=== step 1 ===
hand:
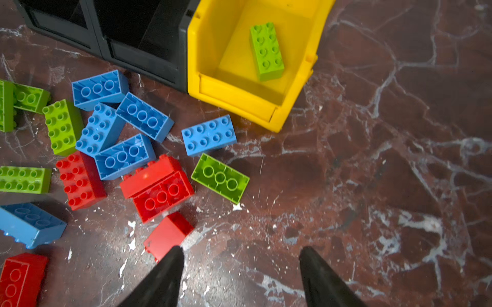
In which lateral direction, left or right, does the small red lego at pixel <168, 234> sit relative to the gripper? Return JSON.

{"result": "left"}

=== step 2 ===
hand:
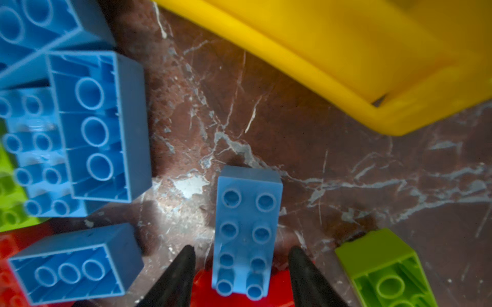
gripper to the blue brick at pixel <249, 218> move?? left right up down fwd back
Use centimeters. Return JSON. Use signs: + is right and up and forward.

{"right_cm": 0.4, "up_cm": 2.4, "forward_cm": 0.0}

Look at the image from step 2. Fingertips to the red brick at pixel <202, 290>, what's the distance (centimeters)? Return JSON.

{"result_cm": 3.7}

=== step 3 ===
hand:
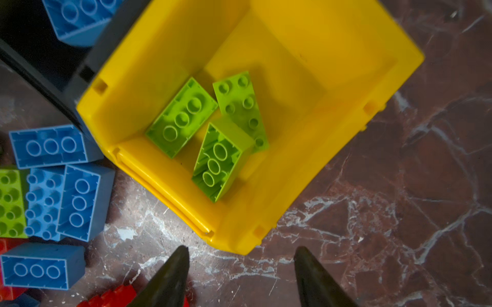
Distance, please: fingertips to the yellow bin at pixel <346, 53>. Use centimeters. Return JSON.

{"result_cm": 13.0}

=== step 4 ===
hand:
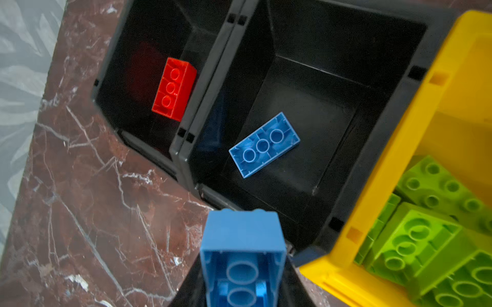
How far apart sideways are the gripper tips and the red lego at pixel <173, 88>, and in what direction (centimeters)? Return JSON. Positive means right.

{"right_cm": -8.4}

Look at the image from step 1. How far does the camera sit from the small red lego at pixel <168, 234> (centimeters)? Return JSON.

{"result_cm": 19.4}

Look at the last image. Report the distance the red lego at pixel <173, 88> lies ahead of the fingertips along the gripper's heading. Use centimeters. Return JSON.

{"result_cm": 16.0}

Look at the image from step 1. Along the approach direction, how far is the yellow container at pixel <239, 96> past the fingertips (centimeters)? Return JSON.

{"result_cm": 14.2}

